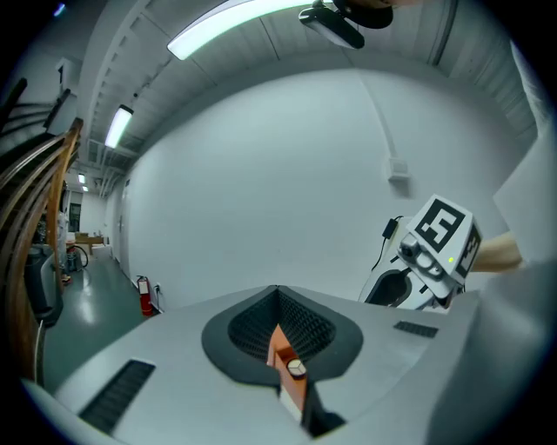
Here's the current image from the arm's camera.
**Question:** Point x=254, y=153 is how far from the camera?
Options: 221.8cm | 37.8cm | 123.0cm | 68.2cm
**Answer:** 68.2cm

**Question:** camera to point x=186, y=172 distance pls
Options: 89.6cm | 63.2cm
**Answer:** 89.6cm

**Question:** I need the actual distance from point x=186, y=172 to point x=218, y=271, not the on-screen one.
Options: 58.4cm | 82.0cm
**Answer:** 82.0cm

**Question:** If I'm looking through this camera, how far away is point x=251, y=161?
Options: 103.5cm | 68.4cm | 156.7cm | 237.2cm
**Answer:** 68.4cm

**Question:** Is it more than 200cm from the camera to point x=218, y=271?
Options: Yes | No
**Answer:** No

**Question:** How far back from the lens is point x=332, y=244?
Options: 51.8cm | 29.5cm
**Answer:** 51.8cm

